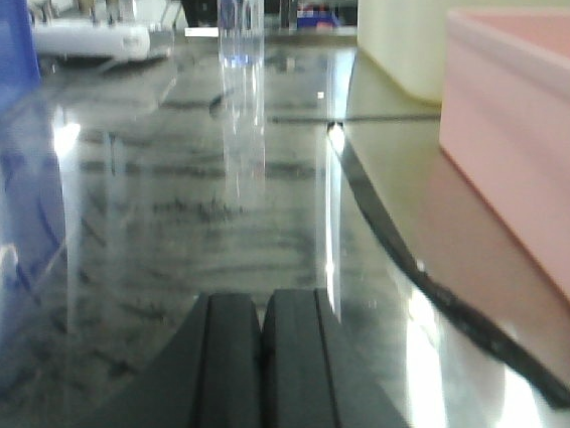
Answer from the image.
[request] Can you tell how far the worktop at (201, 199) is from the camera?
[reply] 31.8cm
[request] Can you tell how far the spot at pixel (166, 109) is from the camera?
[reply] 48.4cm
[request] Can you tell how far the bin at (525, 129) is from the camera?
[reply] 26.4cm
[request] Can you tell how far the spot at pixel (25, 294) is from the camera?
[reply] 23.0cm
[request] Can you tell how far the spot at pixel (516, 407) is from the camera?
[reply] 18.4cm
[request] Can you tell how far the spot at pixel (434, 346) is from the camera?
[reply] 20.9cm
